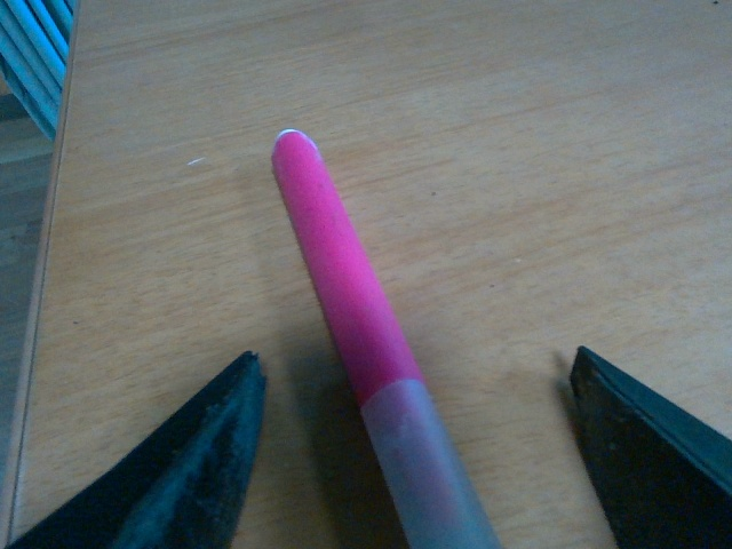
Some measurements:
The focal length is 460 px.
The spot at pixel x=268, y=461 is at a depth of 96 mm.
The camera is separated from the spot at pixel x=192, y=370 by 110 mm.
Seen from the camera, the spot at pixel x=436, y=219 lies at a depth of 136 mm.
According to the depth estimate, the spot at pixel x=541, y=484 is 91 mm from the camera.
